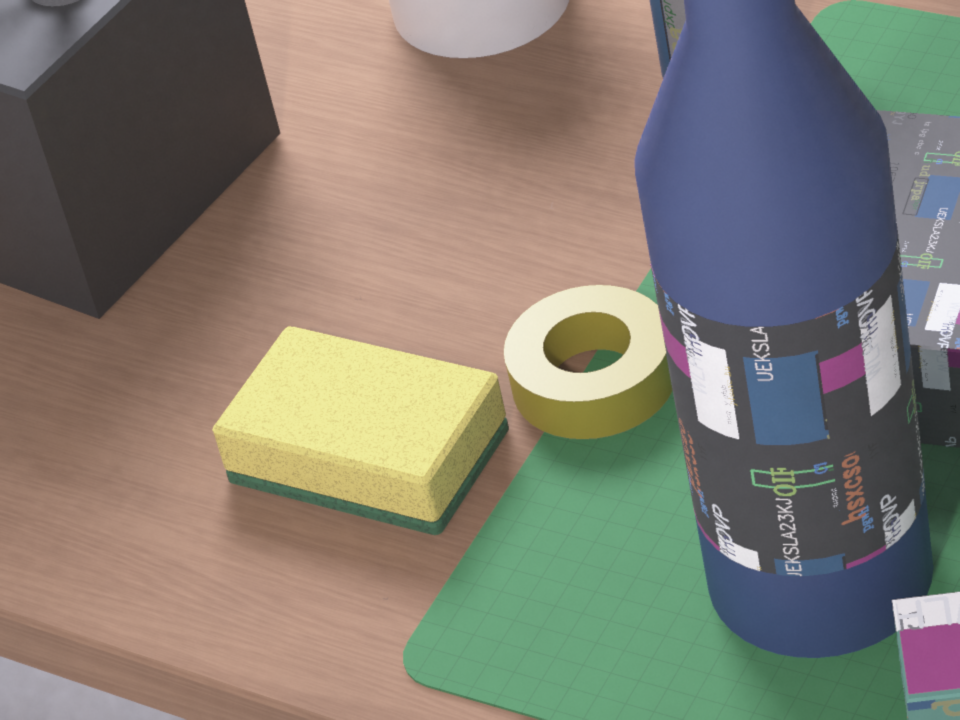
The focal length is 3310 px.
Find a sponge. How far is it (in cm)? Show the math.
Location: (362, 429)
Edge pixels: (236, 395), (488, 460)
Size in pixels = sqrt((488 - 236)^2 + (460 - 395)^2) = 260 px
Real size ≈ 9.4 cm
Distance from the camera = focal length * real size / size in pixels = 3310 * 9.4 / 260 = 119.7 cm
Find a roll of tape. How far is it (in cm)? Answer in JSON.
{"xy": [598, 391], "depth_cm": 116.7}
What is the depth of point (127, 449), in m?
1.216
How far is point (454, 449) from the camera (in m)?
1.151
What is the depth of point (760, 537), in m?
1.051
